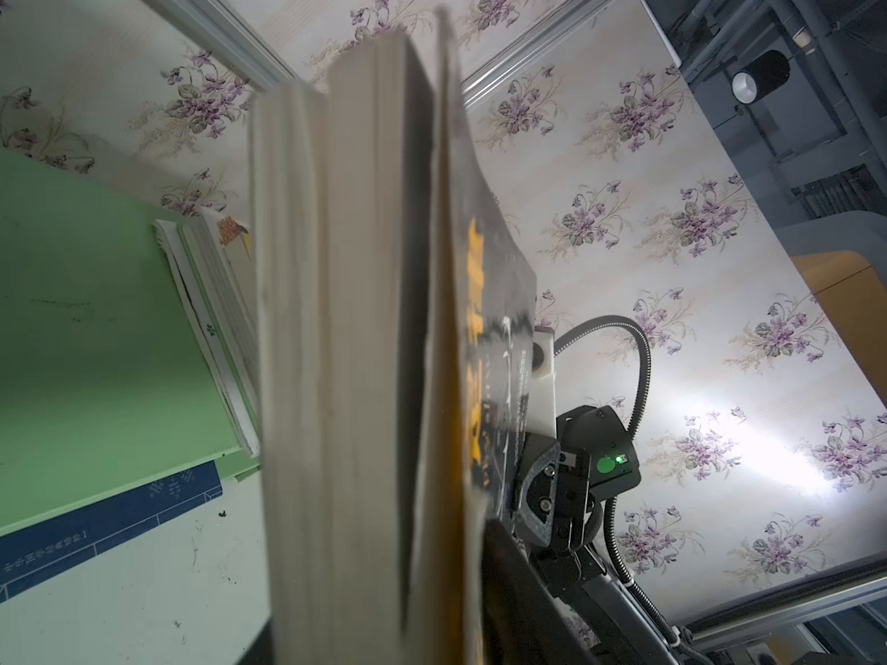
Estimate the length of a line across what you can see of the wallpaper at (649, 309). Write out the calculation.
Real size: about 100.2 cm
Edge pixels: (510, 80), (811, 573)
Size in pixels = sqrt((811 - 510)^2 + (573 - 80)^2) = 578 px
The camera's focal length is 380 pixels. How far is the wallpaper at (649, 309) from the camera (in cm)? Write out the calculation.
Distance = focal length * real size / size in pixels = 380 * 100.2 / 578 = 65.9 cm
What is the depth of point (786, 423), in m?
0.671
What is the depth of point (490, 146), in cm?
73.7
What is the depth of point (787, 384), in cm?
66.7
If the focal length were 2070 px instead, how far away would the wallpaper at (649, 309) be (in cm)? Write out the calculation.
Distance = focal length * real size / size in pixels = 2070 * 100.2 / 578 = 358.8 cm
